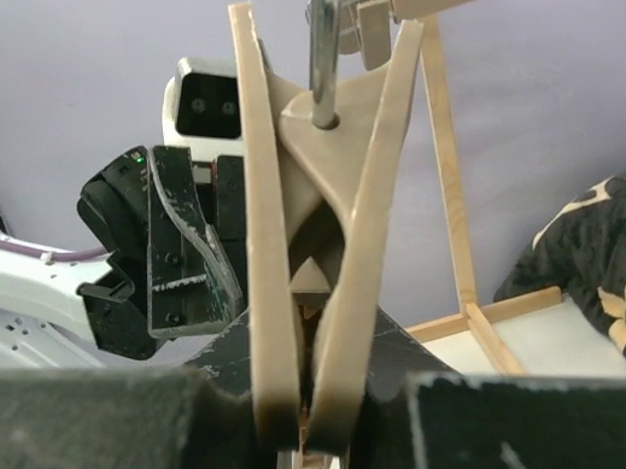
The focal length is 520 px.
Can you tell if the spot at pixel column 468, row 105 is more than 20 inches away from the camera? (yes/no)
yes
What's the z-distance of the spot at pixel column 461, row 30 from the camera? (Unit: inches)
26.8 inches
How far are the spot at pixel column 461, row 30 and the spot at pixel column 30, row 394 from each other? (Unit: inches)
29.0 inches
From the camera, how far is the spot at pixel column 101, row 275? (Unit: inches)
16.3 inches
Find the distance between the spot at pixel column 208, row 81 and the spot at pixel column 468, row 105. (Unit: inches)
20.4 inches
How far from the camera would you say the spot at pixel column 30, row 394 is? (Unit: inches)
1.3 inches
